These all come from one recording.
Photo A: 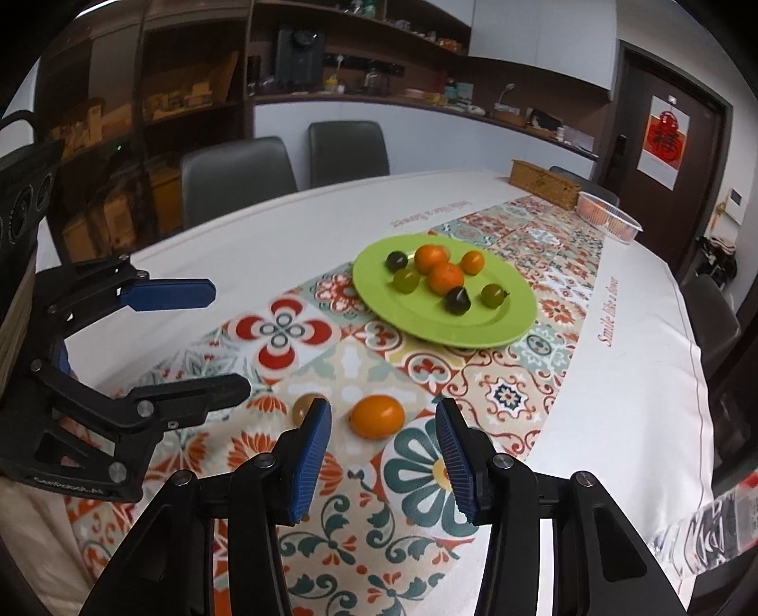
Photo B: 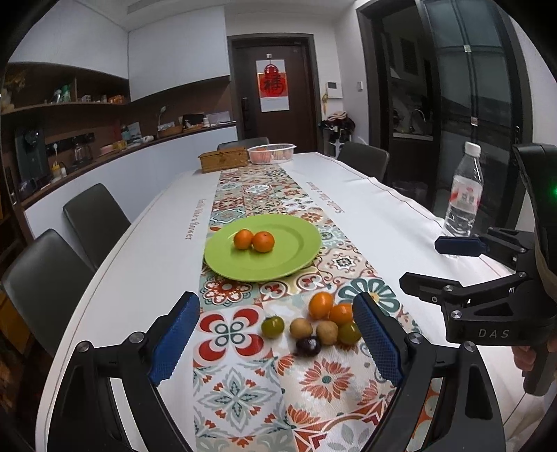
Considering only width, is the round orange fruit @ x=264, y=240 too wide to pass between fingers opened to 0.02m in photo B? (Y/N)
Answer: Y.
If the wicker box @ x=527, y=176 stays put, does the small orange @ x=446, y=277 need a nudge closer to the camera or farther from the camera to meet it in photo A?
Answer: Farther.
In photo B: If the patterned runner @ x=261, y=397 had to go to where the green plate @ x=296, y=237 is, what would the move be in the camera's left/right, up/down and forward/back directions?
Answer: Right by 0.055m, then up by 0.165m, then forward by 0.246m.
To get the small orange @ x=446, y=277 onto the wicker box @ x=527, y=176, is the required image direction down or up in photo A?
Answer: Up.
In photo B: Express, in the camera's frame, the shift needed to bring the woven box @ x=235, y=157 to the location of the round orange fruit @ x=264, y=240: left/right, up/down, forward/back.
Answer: Right by 0.193m, then down by 0.420m, then back by 0.679m.
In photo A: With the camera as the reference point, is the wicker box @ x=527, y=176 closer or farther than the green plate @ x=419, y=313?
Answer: Farther.
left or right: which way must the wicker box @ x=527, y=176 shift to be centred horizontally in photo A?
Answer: Left.
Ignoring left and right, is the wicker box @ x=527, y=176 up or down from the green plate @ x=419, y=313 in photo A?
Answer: Up.
